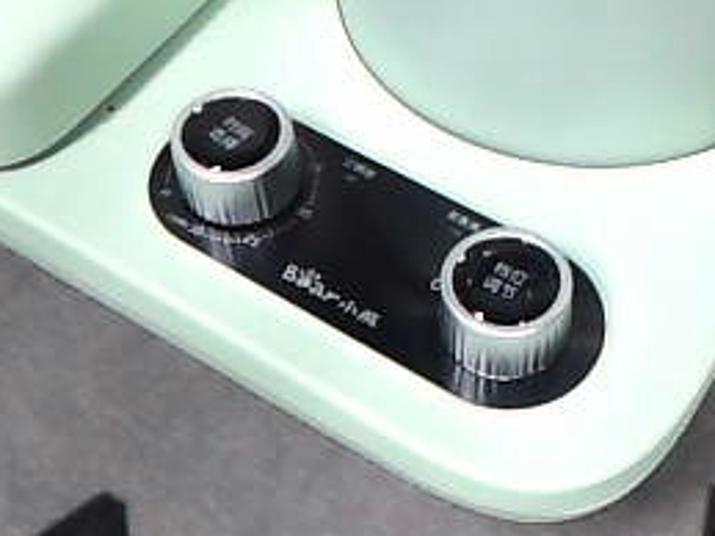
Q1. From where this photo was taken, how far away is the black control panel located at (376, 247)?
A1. 13.1 in.

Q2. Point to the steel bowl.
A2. This image doesn't seem to have a steel bowl in it.

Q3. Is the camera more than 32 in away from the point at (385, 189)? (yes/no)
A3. No.

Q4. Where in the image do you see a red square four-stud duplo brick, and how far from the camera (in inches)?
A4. I can't answer that: there isn't a red square four-stud duplo brick in the photo.

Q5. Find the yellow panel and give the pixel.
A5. I can't find the yellow panel in this picture.

